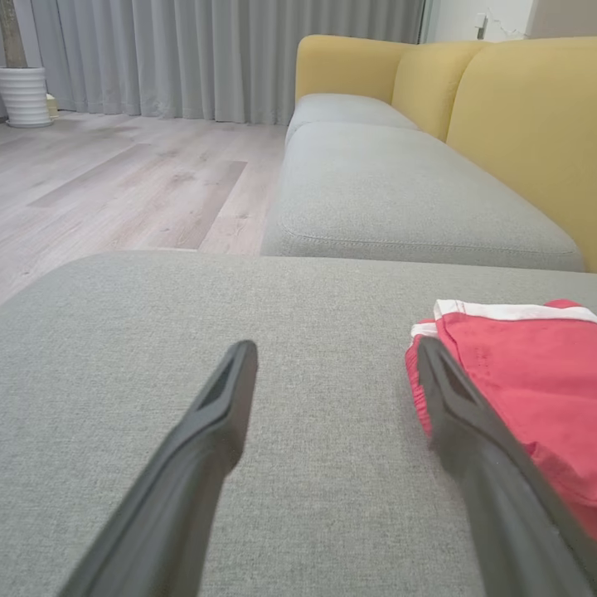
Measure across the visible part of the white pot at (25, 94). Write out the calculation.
Actual size ~ 27.5 cm
Endpoints: (3, 98), (45, 92)
Size in the image = sqrt((45 - 3)**2 + (98 - 92)**2) = 42 px
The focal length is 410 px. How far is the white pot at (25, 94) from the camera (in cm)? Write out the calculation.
Distance from the camera = focal length * actual size / size in the image = 410 * 27.5 / 42 = 268.5 cm
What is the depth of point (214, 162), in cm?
227.4
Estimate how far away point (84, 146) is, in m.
2.387
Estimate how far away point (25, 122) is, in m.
2.708
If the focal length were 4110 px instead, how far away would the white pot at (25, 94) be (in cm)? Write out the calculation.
Distance from the camera = focal length * actual size / size in the image = 4110 * 27.5 / 42 = 2691.1 cm
